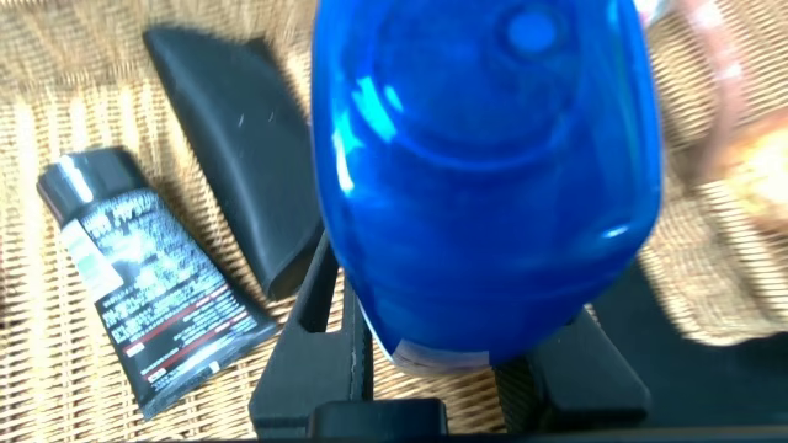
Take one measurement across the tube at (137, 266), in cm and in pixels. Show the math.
Physical size ~ 13.3 cm
Opposite edges: (62, 158), (212, 373)
Size in pixels = sqrt((212 - 62)**2 + (373 - 158)**2) = 262 px
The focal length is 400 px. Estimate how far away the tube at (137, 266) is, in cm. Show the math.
Depth = focal length * physical size / size in pixels = 400 * 13.3 / 262 = 20.3 cm
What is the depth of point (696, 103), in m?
0.28
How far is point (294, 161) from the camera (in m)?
0.22
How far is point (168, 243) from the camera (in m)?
0.20
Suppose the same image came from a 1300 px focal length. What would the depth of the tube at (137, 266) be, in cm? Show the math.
Depth = focal length * physical size / size in pixels = 1300 * 13.3 / 262 = 66.0 cm
